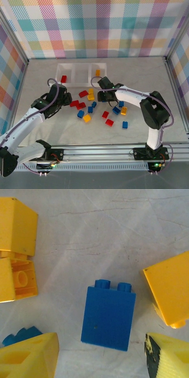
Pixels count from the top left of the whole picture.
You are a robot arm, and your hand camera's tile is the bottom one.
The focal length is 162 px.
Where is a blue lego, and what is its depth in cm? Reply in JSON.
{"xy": [109, 317], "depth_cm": 10.4}
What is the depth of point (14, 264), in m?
0.127
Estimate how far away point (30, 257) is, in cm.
14.6
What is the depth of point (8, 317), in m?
0.152
